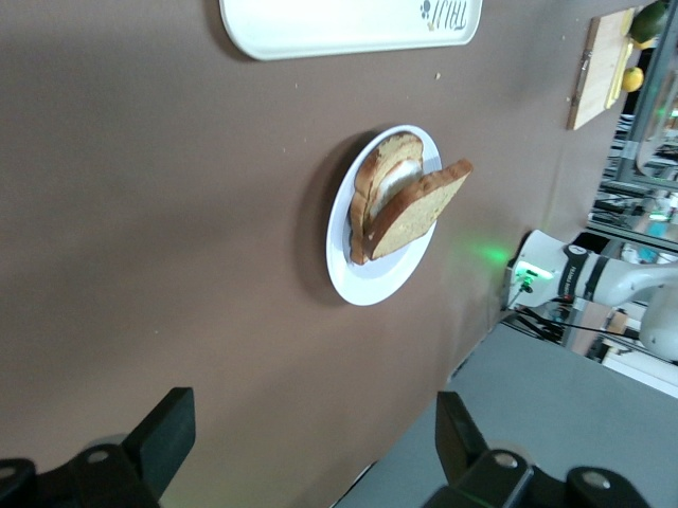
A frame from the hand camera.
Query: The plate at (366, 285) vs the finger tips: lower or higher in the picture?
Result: higher
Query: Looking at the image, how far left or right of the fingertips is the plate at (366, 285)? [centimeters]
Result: 3.9 cm to the right
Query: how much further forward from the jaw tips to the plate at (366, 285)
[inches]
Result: 13.8 in
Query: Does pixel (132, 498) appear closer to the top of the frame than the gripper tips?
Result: no
